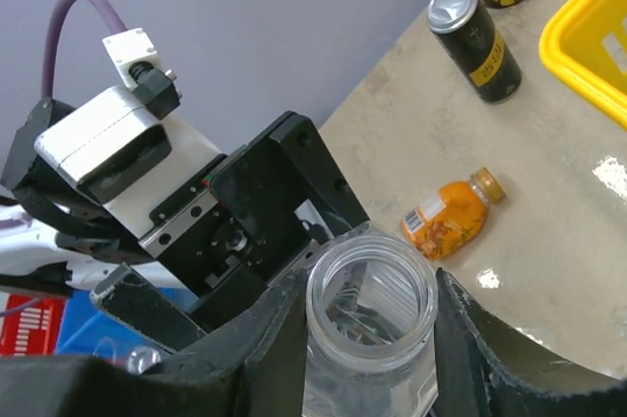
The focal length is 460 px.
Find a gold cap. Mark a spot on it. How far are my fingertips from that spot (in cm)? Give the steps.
Where the fingertips would meet: pixel (372, 275), depth ≈ 14.9 cm
Gold cap: pixel (482, 178), depth ≈ 50.4 cm
Forward = object depth − fingertip depth = 50.4 − 14.9 = 35.5 cm
Right of the fingertips ≈ 11.7 cm
Down from the fingertips ≈ -6.5 cm
Distance = √(forward² + right² + down²) = √(35.5² + 11.7² + (-6.5)²) = 37.9 cm
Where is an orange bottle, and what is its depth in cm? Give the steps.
Location: (451, 216)
Edges: (438, 191), (473, 237)
Size in the image = √((473 − 438)² + (237 − 191)²) = 58 px
True size ≈ 6.5 cm
Depth = focal length × true size ÷ size in the image = 460 × 6.5 ÷ 58 = 51.6 cm
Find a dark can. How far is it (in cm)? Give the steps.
Location: (458, 21)
Edges: (452, 56), (497, 30)
Size in the image = √((497 − 452)² + (56 − 30)²) = 52 px
True size ≈ 5.4 cm
Depth = focal length × true size ÷ size in the image = 460 × 5.4 ÷ 52 = 47.8 cm
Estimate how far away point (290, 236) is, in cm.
27.2
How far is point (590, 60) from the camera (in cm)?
28.0
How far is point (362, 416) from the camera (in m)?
0.174
